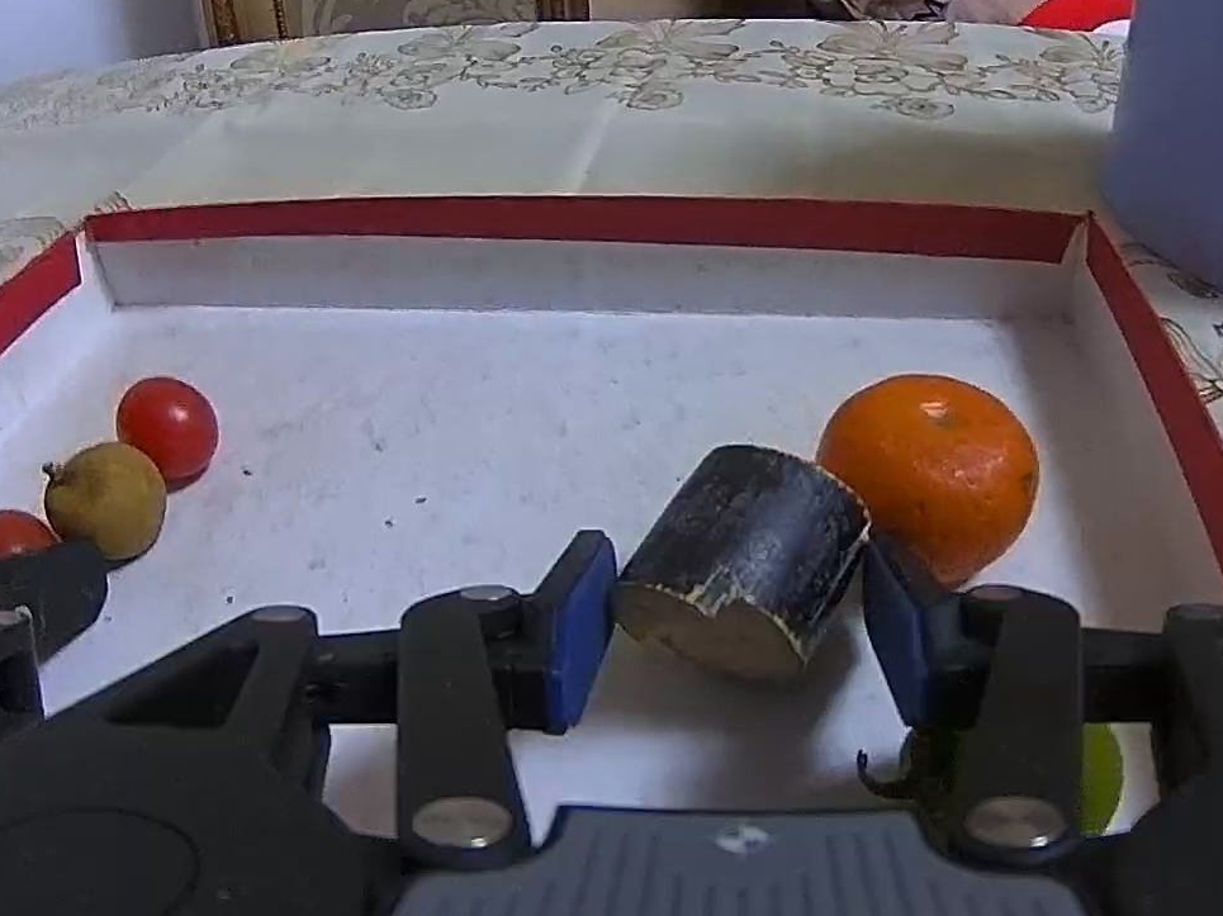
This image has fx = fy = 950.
Operator: Width across the dark stub, please.
Robot: 30 mm
Operator: From the camera, how far is the dark stub?
Robot: 129 mm
